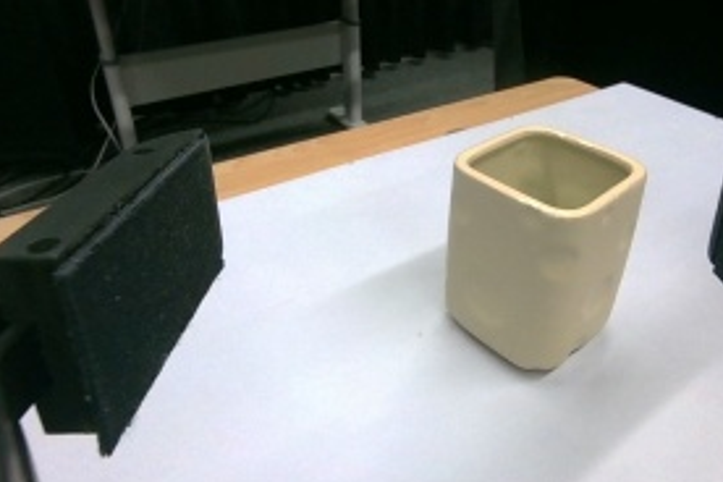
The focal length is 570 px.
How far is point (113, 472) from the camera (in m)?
0.258
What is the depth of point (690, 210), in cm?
46.3
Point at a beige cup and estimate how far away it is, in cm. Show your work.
Pixel: (577, 187)
Endpoints: (504, 358), (560, 134)
Span in the image = sqrt((560 - 504)^2 + (358 - 134)^2) = 231 px
True span: about 13.0 cm
Depth = focal length * true span / span in the image = 570 * 13.0 / 231 = 32.1 cm
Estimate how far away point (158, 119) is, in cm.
216.6
